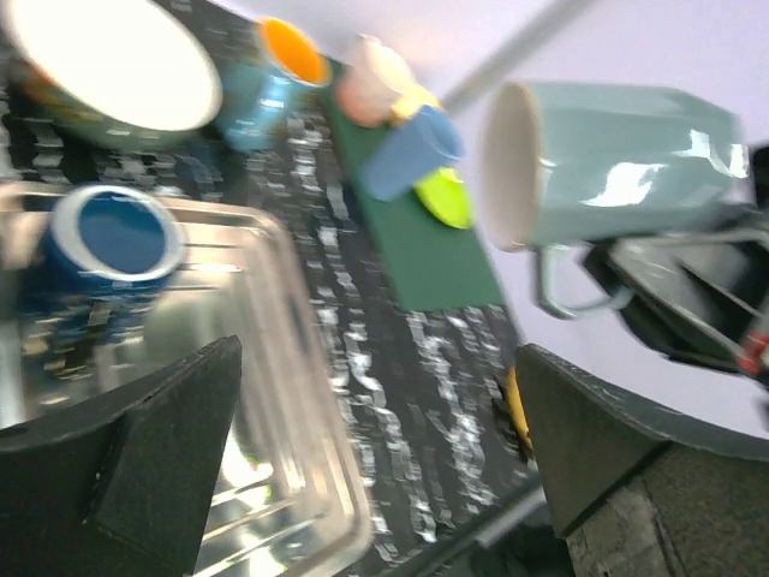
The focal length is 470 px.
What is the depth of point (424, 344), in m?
0.610
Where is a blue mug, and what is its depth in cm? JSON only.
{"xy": [273, 75], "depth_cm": 44.8}
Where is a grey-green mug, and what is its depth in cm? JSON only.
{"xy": [589, 162], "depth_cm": 19.5}
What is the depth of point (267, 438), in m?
0.399
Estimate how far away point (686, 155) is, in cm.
20.3
